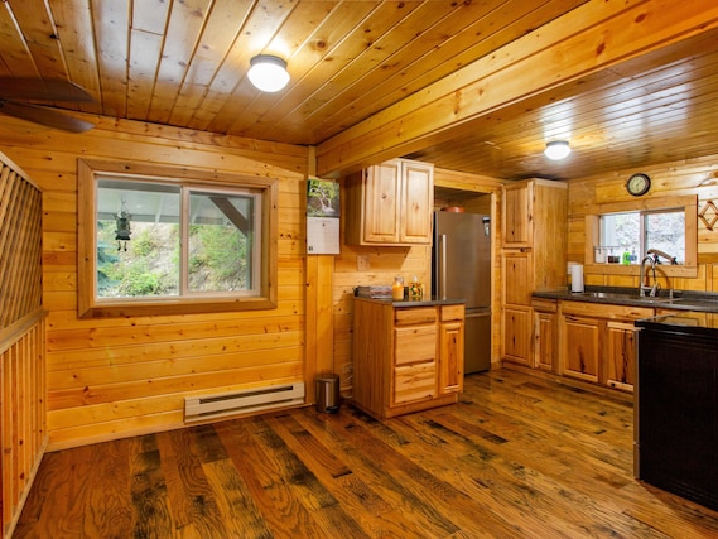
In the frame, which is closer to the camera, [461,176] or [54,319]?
[54,319]

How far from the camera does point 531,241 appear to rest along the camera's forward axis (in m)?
4.72

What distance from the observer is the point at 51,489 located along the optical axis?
2.40 metres

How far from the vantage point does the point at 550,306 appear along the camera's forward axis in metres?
4.50

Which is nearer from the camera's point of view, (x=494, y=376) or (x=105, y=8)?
(x=105, y=8)

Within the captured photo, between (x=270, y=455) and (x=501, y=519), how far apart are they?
146cm

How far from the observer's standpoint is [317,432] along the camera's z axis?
3146 mm

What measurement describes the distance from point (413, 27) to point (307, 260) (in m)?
2.19

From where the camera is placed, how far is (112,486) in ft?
7.93

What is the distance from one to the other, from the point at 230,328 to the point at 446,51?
2507 millimetres

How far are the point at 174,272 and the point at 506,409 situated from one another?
2924 millimetres

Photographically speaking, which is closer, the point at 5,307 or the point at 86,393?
the point at 5,307

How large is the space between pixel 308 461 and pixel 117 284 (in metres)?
1.87

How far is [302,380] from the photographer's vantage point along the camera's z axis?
370cm

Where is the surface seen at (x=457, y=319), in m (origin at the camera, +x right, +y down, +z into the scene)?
(0.86, 0.44, 3.72)

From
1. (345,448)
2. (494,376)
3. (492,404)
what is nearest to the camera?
(345,448)

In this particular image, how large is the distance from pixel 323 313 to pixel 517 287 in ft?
7.93

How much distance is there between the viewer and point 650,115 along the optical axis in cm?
285

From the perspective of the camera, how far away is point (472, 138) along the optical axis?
3.44 m

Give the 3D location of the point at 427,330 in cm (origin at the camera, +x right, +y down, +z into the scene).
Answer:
(57, 50, 353)

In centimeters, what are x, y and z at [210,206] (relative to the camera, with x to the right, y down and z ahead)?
(-119, -51, 348)

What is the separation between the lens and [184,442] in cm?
300

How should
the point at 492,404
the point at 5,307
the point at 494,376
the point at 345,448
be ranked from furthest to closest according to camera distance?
1. the point at 494,376
2. the point at 492,404
3. the point at 345,448
4. the point at 5,307
